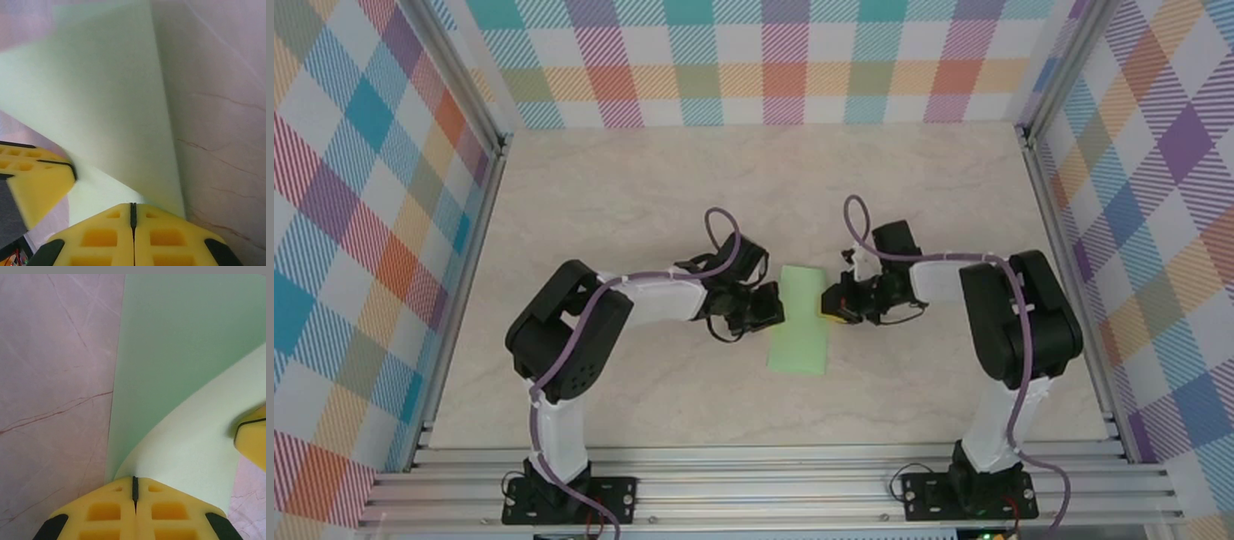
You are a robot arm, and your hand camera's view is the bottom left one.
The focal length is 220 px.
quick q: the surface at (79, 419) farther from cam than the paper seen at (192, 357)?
No.
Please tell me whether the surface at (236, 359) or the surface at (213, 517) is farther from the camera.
the surface at (236, 359)
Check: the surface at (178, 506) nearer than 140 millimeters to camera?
Yes.
